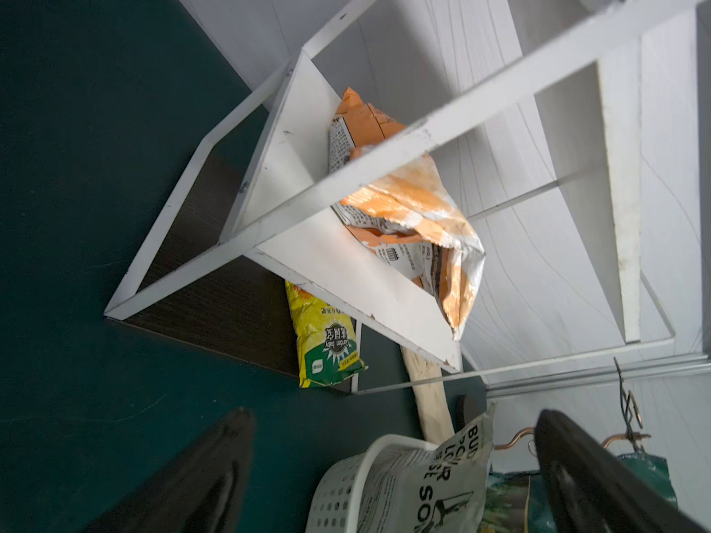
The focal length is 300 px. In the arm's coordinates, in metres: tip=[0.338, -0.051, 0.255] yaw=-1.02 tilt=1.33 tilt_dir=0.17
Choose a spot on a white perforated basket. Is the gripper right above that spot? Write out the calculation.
White perforated basket: at (333, 517)
Where the gripper would land: (97, 467)
Gap right in the picture ≈ 0.179 m
Gap up in the picture ≈ -0.027 m
Picture right, in the arm's axes = (cos(yaw), sin(yaw)) = (cos(-1.02), sin(-1.02)) = (0.523, -0.852)
Picture up, in the arm's axes = (-sin(yaw), cos(yaw)) = (0.852, 0.523)
Move = gap right * picture right + gap up * picture up = 0.179 * (0.523, -0.852) + (-0.027) * (0.852, 0.523) = (0.071, -0.167) m
Goal = tip + move = (0.338, -0.051) + (0.071, -0.167) = (0.409, -0.218) m
Length of the move = sqrt(0.071^2 + (-0.167)^2) = 0.181 m
Lined up (within 0.02 m)? 0.181 >= 0.02, so no
